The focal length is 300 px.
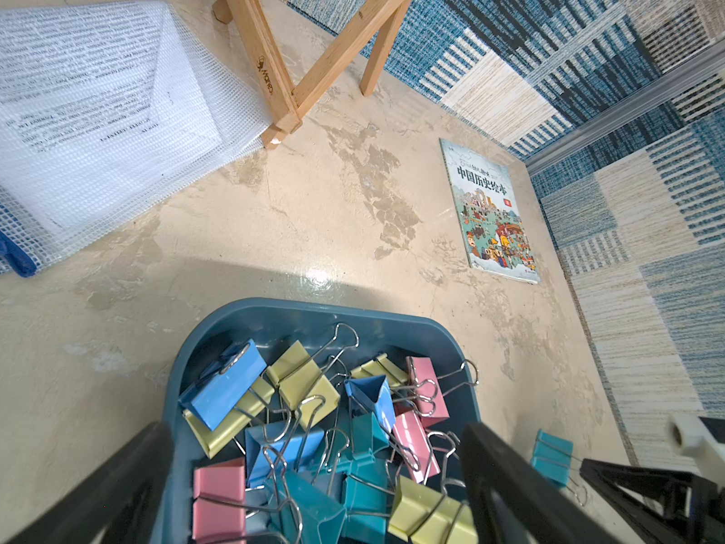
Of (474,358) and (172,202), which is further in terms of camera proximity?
(474,358)

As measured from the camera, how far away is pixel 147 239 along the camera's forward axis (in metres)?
0.201

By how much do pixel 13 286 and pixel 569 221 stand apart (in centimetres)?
91.6

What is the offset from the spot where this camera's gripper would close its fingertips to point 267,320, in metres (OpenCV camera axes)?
(-0.051, -0.018, 0.101)

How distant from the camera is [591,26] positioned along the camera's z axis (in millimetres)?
561

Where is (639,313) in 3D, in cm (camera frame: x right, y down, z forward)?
(52.3, 7.3, 66.9)

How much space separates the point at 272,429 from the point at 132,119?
244mm

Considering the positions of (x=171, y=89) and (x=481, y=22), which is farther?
(x=481, y=22)

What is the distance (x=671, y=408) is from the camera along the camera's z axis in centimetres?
62.4

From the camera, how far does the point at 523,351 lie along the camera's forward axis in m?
0.493

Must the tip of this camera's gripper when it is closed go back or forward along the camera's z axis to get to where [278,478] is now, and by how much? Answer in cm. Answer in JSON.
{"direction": "forward", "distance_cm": 10.1}

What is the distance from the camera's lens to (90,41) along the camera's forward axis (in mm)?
207

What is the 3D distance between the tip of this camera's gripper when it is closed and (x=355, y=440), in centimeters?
14.1

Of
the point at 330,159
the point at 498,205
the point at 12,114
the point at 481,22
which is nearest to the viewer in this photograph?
the point at 12,114

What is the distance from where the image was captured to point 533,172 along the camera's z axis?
829 millimetres

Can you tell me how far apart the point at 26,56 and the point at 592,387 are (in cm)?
83.0

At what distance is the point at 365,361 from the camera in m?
0.289

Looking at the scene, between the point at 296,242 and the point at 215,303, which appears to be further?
the point at 296,242

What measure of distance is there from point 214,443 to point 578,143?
2.988ft

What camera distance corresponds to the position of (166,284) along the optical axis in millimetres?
201

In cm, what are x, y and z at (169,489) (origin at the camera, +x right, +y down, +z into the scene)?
(-11.2, 11.8, 16.4)

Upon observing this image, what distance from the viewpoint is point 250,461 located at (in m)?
0.185

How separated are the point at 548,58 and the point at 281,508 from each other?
75.6cm

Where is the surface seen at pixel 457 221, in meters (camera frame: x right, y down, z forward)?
(0.144, -0.075, 0.502)

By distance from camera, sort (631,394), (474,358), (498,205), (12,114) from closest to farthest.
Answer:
(12,114) → (474,358) → (498,205) → (631,394)

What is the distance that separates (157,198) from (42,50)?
12.4 centimetres

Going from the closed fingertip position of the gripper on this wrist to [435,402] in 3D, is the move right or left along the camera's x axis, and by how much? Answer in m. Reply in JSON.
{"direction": "right", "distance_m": 0.073}
